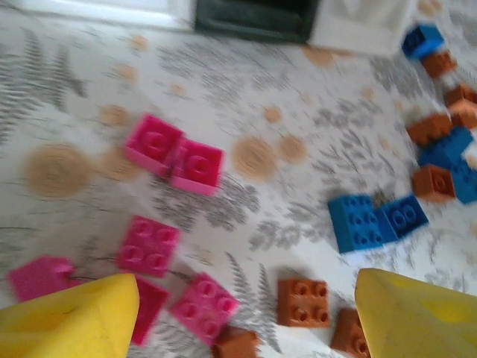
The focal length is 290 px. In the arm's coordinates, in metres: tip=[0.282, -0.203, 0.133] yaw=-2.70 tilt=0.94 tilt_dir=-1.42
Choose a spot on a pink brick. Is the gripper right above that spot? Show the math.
Pink brick: at (206, 307)
Spot straight below the gripper: (188, 298)
Error right in the image ≈ 0.010 m
Error up in the image ≈ -0.005 m
Image right, in the arm's axes = (cos(yaw), sin(yaw)) = (cos(-2.70), sin(-2.70)) = (-0.904, -0.427)
Image up, in the arm's axes = (-sin(yaw), cos(yaw)) = (0.427, -0.904)
Move = error right × image right + error up × image up = 0.010 × (-0.904, -0.427) + (-0.005) × (0.427, -0.904) = (-0.011, 0.000) m
Target = tip + move = (0.282, -0.203) + (-0.011, 0.000) = (0.271, -0.203) m
Length of the move = √((-0.011)² + 0.000²) = 0.011 m
Lined up (within 0.02 m)? 0.011 < 0.02, so yes
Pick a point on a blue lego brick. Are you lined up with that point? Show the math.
Blue lego brick: at (355, 221)
Spot straight below the gripper: (188, 298)
Error right in the image ≈ 0.133 m
Error up in the image ≈ 0.060 m
Image right, in the arm's axes = (cos(yaw), sin(yaw)) = (cos(-2.70), sin(-2.70)) = (-0.904, -0.427)
Image up, in the arm's axes = (-sin(yaw), cos(yaw)) = (0.427, -0.904)
Move = error right × image right + error up × image up = 0.133 × (-0.904, -0.427) + 0.060 × (0.427, -0.904) = (-0.095, -0.111) m
Target = tip + move = (0.282, -0.203) + (-0.095, -0.111) = (0.187, -0.314) m
Length of the move = √((-0.095)² + (-0.111)²) = 0.146 m
Lined up (within 0.02 m)? 0.146 ≥ 0.02, so no
